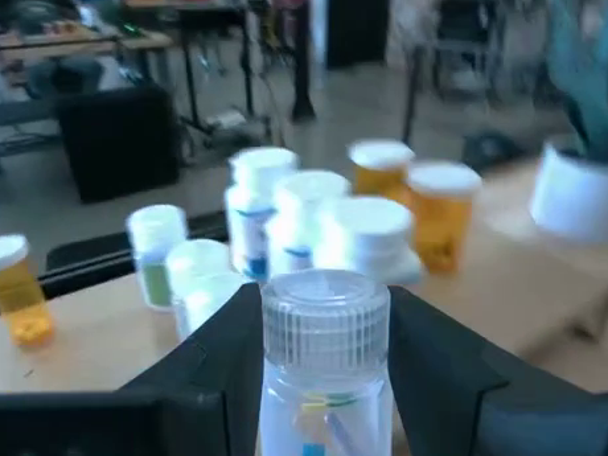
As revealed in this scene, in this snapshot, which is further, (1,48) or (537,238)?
(1,48)

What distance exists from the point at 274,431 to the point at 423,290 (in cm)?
19.4

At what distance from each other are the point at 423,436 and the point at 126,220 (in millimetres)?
2389

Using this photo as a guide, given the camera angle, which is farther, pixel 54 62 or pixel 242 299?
pixel 54 62

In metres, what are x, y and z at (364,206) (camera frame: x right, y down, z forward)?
(0.029, -0.010, 0.210)

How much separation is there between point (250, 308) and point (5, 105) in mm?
3000

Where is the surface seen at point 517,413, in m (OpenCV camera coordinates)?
(0.026, 0.023, 0.053)

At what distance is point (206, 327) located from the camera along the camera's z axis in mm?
80

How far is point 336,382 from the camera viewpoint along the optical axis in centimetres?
10.1

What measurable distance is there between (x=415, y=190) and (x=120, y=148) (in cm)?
249.7

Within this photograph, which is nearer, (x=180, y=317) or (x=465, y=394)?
(x=465, y=394)

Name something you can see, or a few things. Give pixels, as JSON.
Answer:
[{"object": "clear white medicine bottle", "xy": [323, 361]}]

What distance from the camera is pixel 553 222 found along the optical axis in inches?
17.13

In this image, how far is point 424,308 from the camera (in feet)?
0.296

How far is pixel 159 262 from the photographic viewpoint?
0.249 meters

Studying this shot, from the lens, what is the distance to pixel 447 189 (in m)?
0.270

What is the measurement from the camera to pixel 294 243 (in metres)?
0.230

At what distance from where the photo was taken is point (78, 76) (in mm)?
2656
